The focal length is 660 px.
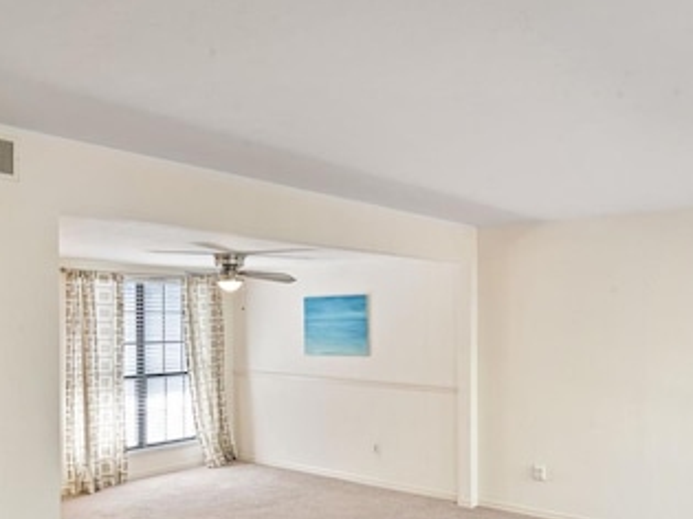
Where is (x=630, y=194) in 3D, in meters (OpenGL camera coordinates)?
(1.80, 0.41, -4.00)

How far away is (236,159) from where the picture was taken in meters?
3.45

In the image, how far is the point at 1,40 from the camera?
2.15m

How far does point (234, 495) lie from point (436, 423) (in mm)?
1999

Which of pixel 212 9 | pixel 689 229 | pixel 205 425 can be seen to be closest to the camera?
pixel 212 9

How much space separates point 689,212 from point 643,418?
5.06 ft

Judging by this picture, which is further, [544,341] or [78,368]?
[78,368]

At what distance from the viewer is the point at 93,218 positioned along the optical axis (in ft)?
11.1

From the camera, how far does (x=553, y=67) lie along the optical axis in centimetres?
205

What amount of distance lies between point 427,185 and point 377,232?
90 centimetres

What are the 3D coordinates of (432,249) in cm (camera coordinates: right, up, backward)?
(71, 7, -529)

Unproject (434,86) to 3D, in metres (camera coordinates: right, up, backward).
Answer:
(0.31, 0.58, -2.30)

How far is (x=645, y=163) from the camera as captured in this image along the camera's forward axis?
10.5 feet

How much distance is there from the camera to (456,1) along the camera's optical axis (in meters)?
1.69

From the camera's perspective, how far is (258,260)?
6696mm

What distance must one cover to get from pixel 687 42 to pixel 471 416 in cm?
423

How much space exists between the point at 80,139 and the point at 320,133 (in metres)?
1.09

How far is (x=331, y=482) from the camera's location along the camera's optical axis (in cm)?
667

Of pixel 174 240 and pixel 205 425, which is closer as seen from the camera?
pixel 174 240

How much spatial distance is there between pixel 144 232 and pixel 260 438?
3854 mm

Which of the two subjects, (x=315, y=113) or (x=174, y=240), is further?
(x=174, y=240)

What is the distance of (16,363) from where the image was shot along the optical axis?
3.08m

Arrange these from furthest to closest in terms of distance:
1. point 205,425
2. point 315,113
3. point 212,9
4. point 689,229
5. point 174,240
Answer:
1. point 205,425
2. point 174,240
3. point 689,229
4. point 315,113
5. point 212,9
